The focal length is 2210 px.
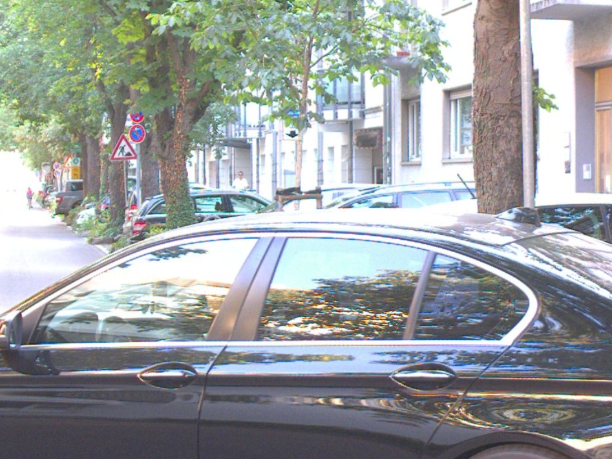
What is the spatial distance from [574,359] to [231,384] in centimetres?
125

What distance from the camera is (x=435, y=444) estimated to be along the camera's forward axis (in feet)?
24.8

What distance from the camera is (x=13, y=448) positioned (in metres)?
8.24

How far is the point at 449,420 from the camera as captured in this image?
756 centimetres

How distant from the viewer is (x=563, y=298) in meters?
7.60

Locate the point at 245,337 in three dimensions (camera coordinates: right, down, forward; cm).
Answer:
(-22, 38, 799)

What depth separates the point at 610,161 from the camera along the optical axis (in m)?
35.5

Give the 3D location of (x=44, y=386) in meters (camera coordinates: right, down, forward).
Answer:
(-0.97, 0.58, 8.20)

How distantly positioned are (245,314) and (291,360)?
243 millimetres

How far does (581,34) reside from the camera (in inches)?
1430

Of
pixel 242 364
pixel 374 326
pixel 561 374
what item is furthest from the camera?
pixel 374 326

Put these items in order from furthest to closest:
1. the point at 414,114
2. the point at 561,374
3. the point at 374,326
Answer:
the point at 414,114, the point at 374,326, the point at 561,374

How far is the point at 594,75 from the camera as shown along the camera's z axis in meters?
35.5

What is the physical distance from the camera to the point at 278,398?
25.4 feet

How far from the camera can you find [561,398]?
7383mm

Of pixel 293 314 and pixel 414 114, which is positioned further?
pixel 414 114

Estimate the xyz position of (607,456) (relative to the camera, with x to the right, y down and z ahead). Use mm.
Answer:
(993, 741, 7311)

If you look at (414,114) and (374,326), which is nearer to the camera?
(374,326)

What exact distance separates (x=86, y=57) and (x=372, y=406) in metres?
57.5

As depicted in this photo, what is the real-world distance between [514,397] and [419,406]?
354 mm

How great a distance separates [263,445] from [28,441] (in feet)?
3.14

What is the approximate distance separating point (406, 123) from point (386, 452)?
44987mm

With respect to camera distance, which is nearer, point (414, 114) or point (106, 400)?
point (106, 400)
